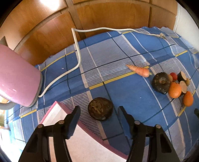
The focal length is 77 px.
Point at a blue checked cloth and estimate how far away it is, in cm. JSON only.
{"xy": [112, 59], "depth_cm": 18.8}
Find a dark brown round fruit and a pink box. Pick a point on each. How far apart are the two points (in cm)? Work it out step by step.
Dark brown round fruit: pixel (100, 108), depth ≈ 12.3 cm
Pink box: pixel (62, 105), depth ≈ 13.5 cm
Difference across the image ≈ 7.5 cm
Depth difference = 13.5 − 12.3 = 1.2 cm
Straight-line distance = √(difference across the image² + depth difference²) = √(7.5² + 1.2²) = 7.6 cm
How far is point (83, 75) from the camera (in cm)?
18.0
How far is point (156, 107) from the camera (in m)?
0.12
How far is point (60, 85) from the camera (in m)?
0.18
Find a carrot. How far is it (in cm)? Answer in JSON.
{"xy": [139, 71], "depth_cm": 15.3}
